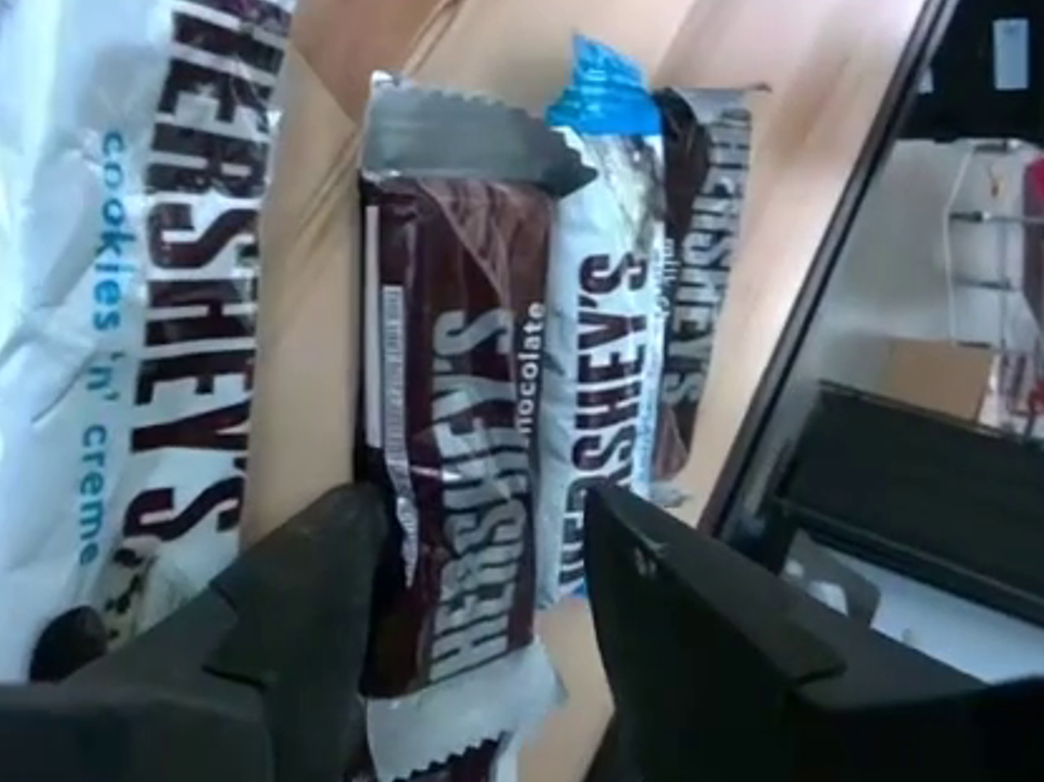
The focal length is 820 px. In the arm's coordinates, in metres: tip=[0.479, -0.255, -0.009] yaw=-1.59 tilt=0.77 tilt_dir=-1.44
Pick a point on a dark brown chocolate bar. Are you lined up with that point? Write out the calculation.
Dark brown chocolate bar: pixel (454, 456)
Spot straight below the gripper: (453, 514)
Gap right in the picture ~ 0.001 m
Gap up in the picture ~ 0.008 m
Picture right, in the arm's axes = (cos(yaw), sin(yaw)) = (cos(-1.59), sin(-1.59)) = (-0.019, -1.000)
Picture up, in the arm's axes = (-sin(yaw), cos(yaw)) = (1.000, -0.019)
Move = gap right * picture right + gap up * picture up = 0.001 * (-0.019, -1.000) + 0.008 * (1.000, -0.019) = (0.008, -0.001) m
New position = tip + move = (0.479, -0.255) + (0.008, -0.001) = (0.487, -0.256) m
Length of the move = sqrt(0.008**2 + (-0.001)**2) = 0.008 m
Lined up (within 0.02 m)? 0.008 < 0.02, so yes
